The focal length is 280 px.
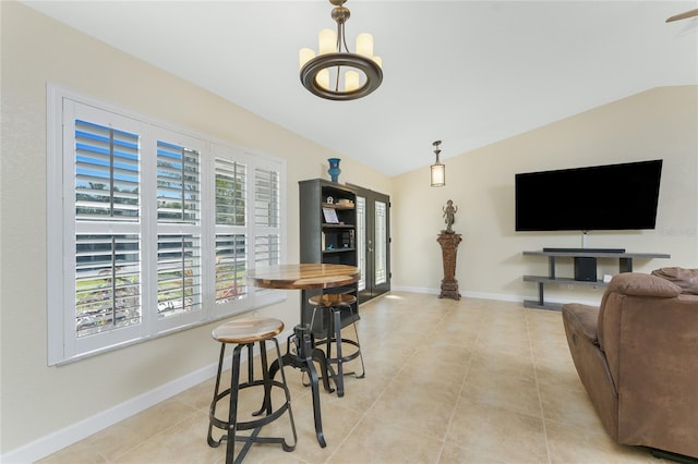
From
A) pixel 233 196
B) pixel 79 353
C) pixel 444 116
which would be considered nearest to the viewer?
pixel 79 353

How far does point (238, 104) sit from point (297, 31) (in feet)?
3.33

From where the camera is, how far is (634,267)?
4059 mm

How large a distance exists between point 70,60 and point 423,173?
5.10 m

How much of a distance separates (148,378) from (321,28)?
8.96 ft

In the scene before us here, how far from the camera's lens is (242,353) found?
264 cm

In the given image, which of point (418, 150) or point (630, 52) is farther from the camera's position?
point (418, 150)

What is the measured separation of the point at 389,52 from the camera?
229cm

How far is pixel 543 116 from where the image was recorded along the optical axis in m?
4.17

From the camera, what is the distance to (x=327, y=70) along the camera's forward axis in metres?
1.75

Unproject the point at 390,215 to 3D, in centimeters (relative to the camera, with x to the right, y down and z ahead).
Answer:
(90, -36, 604)

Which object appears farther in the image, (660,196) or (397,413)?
(660,196)

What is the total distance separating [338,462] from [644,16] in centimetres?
399

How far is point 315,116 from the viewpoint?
3074mm

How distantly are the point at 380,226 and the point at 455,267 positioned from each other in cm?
159

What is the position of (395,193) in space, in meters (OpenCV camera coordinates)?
(1.00, -0.83, 6.04)

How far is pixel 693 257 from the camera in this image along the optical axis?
3768 millimetres

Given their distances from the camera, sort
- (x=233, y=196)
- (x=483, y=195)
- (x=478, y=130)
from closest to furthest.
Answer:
(x=233, y=196), (x=478, y=130), (x=483, y=195)

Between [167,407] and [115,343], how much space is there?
1.93ft

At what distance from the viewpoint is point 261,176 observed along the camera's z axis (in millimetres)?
2881

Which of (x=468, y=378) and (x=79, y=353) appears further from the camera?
(x=468, y=378)

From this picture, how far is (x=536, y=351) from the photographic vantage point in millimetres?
2846

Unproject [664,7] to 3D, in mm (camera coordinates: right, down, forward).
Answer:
(2514, -1794, 2236)
